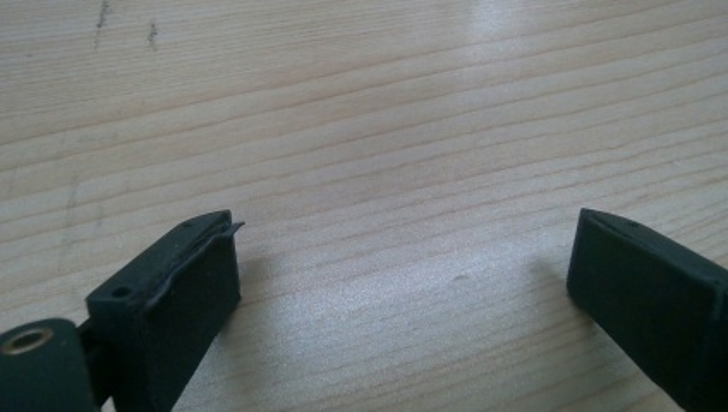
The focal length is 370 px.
(1) Is pixel (560, 35) or pixel (316, 246) the nearer one?
Solution: pixel (316, 246)
(2) Estimate depth: pixel (620, 35). Round it.
Solution: around 6 in
(3) Camera distance of pixel (241, 249)? Round it.
Solution: around 4 in
(4) What's the depth to pixel (347, 24)? Round it.
Solution: around 6 in
(5) Camera distance of pixel (364, 189)? Round it.
Solution: around 5 in
(6) Taking 6 in as the threshold, is pixel (316, 234) beyond it from the camera? Return a boolean.
Solution: false
